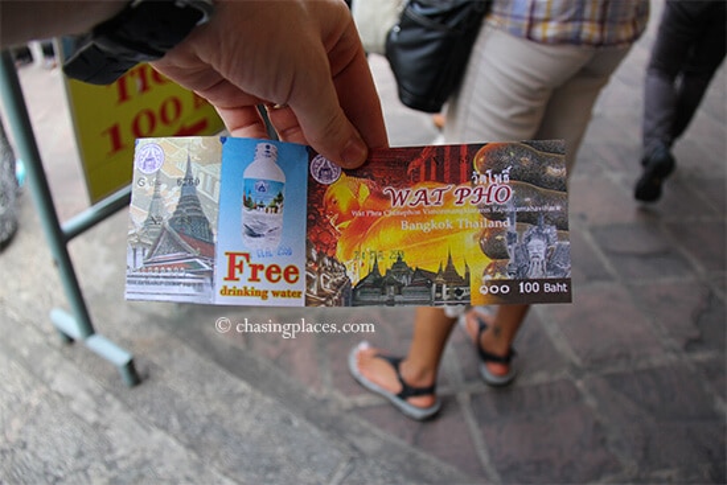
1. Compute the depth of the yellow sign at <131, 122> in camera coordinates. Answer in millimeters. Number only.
1982
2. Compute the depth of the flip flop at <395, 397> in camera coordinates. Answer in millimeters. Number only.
2062
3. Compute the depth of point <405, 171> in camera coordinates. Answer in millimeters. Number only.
1223
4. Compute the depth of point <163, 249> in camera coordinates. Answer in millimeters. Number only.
1216
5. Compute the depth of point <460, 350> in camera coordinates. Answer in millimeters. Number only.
2223
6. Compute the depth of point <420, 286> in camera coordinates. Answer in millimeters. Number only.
1227
